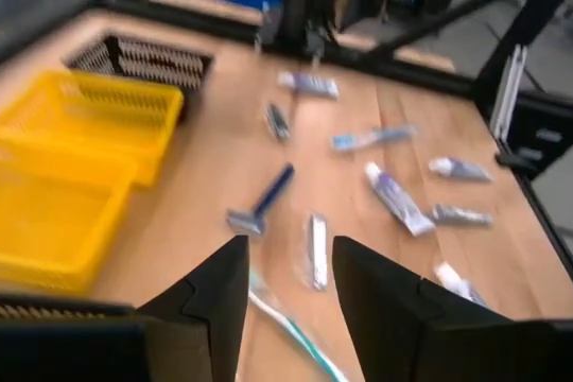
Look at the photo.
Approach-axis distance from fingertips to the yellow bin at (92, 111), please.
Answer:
~31.2 cm
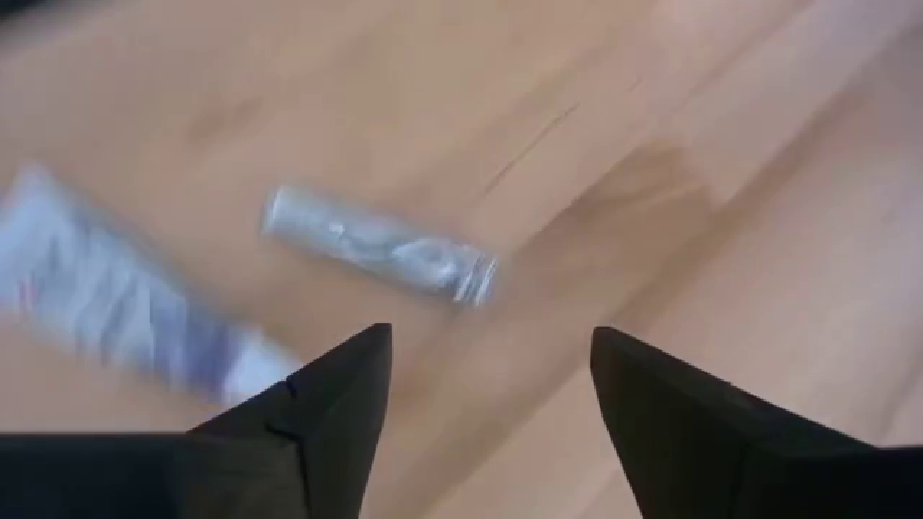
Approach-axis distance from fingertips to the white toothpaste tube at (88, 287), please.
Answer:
~2.3 cm
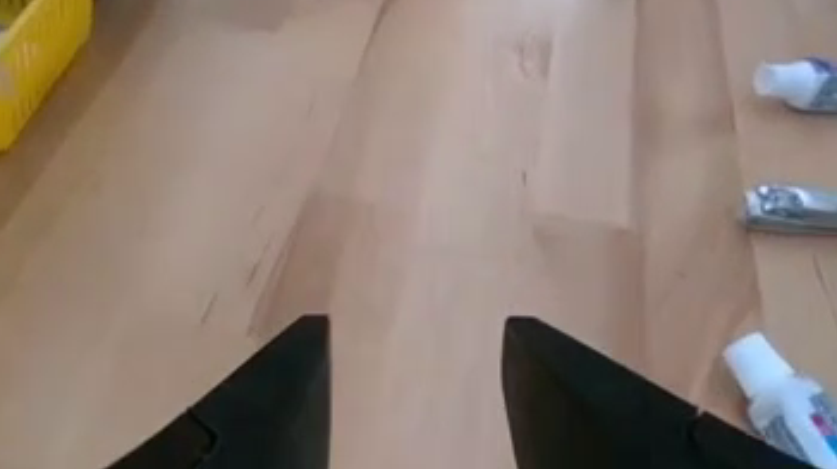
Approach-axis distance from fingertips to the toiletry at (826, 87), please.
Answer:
~27.6 cm
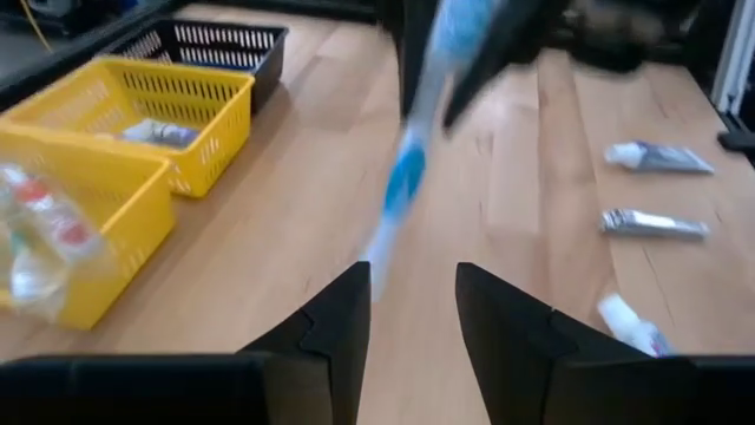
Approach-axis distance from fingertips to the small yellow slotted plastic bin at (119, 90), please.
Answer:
~28.1 cm
